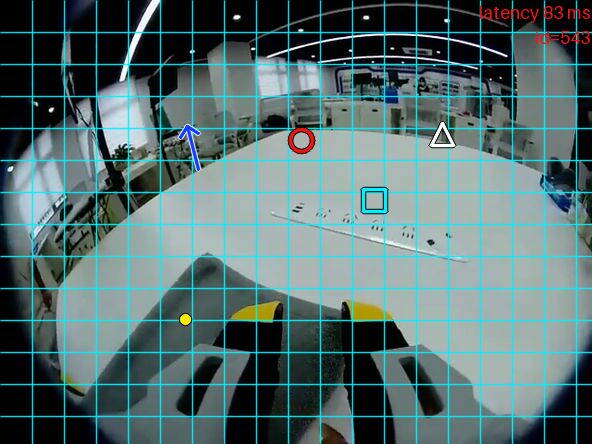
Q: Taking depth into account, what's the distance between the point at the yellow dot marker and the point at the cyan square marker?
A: 315 millimetres
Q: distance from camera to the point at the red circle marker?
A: 721 millimetres
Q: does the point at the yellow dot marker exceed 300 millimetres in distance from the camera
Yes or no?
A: no
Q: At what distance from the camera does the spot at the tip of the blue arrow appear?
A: 1348 millimetres
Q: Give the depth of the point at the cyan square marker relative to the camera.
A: 309 millimetres
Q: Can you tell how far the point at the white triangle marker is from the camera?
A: 1884 millimetres
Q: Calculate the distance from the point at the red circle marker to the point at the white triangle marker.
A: 2233 millimetres
